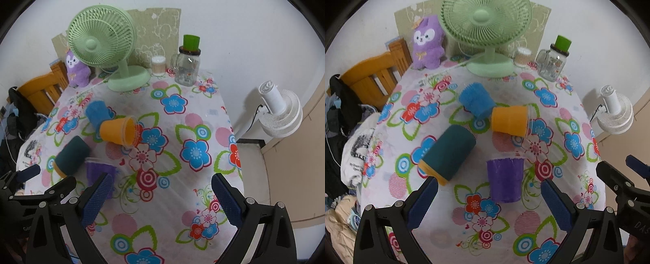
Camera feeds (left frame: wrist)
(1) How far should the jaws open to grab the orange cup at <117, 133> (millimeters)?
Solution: 65
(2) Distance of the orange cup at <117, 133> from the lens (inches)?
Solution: 10.4
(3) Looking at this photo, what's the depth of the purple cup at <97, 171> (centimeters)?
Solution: 22.6
